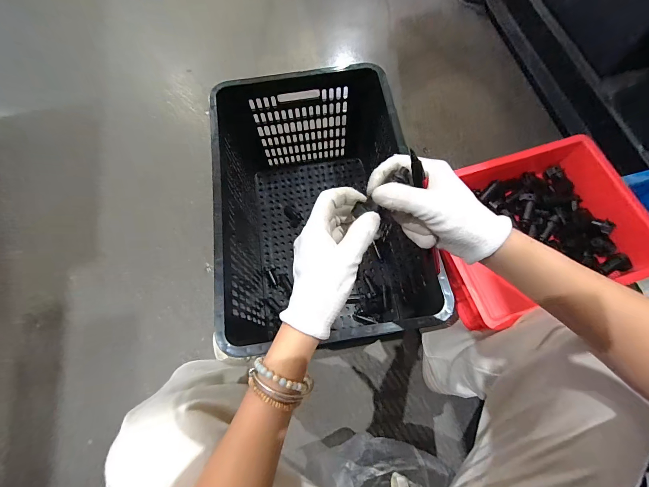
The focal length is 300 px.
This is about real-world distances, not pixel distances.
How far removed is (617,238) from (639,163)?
1.325 feet

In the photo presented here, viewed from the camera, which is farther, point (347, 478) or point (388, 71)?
point (388, 71)

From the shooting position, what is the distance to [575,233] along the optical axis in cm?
54.5

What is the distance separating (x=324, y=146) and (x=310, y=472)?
2.585 feet

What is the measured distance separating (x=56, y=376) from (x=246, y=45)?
122.1 centimetres

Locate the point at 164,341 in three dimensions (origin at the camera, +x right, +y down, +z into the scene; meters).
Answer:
(-0.402, 0.247, 0.744)

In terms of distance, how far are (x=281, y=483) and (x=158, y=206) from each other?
0.770 meters

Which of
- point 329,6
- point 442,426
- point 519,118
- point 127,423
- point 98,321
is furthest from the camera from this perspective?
point 329,6

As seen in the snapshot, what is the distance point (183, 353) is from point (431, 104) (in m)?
1.060

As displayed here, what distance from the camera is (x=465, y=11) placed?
113.4 centimetres

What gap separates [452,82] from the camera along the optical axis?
3.594 ft

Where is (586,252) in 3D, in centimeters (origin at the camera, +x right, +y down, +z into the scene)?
(47.6, 1.6, 53.9)

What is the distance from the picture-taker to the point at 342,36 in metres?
1.176

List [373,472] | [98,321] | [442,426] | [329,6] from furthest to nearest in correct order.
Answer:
[329,6] → [98,321] → [442,426] → [373,472]

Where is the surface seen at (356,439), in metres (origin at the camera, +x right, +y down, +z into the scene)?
(0.062, 0.380, 0.575)

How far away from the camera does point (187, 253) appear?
32.54 inches

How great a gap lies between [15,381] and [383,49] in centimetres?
148.6

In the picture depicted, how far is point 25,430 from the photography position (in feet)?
2.326

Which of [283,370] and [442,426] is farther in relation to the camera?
[442,426]

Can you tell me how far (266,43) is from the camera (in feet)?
3.688

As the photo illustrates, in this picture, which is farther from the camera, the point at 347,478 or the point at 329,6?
the point at 329,6

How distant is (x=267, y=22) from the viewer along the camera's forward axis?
1083mm

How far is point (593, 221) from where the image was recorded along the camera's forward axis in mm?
531
